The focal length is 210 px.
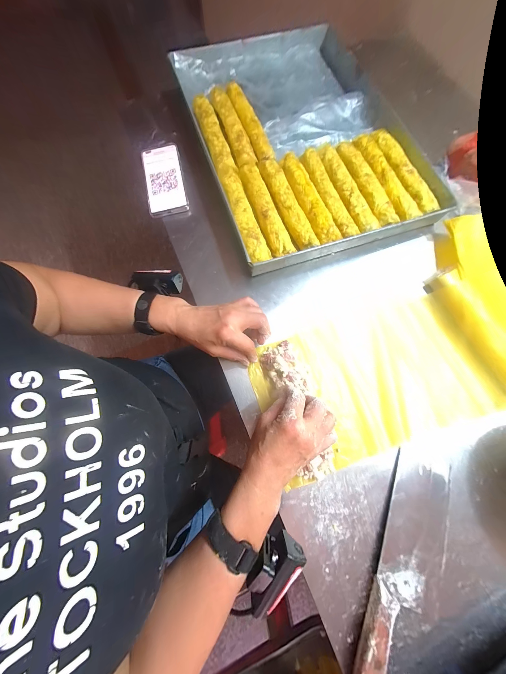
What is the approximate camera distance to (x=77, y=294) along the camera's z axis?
0.951 ft

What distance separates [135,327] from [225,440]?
2.605 ft

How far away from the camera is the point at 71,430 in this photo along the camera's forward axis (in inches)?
6.24

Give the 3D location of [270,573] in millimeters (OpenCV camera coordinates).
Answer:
(18, 239, 216)

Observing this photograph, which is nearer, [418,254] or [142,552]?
[142,552]

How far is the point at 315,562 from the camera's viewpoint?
29.0 centimetres

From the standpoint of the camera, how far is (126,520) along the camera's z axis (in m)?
0.168

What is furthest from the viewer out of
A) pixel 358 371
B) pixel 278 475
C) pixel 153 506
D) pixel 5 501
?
pixel 358 371

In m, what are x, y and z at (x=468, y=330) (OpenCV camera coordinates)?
(0.346, -0.010, 0.343)

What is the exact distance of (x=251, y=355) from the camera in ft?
1.056

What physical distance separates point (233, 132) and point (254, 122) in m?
0.049

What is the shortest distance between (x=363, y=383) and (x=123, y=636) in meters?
0.350

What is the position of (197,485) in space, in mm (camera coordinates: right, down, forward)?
(-92, 246, 352)

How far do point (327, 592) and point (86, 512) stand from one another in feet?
1.080

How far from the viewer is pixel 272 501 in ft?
0.786

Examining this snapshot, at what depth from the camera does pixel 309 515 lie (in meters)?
0.302

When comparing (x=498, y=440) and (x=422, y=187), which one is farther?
(x=422, y=187)

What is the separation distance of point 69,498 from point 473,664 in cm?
49.6

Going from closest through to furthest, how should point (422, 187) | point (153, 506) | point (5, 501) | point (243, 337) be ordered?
point (5, 501)
point (153, 506)
point (243, 337)
point (422, 187)

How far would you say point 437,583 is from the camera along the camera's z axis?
0.278m

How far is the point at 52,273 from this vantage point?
0.950 feet

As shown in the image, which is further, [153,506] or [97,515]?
[153,506]

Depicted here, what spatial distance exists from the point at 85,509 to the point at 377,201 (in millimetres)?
573
